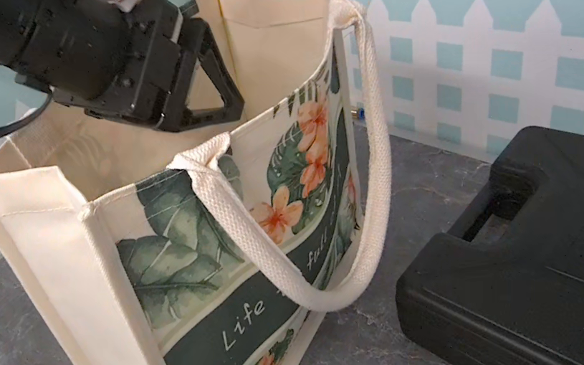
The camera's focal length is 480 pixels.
the handle at (380,171) depth (from camera) = 15 inches
the canvas bag at (69,290) depth value = 11 inches
estimated depth of the point at (69,239) = 10 inches
sensor-to-point at (6,170) distance = 11 inches
closer to viewer the point at (527,259) vs the point at (97,347) = the point at (97,347)
the point at (159,347) range from camera = 11 inches
the point at (337,343) camera depth = 18 inches
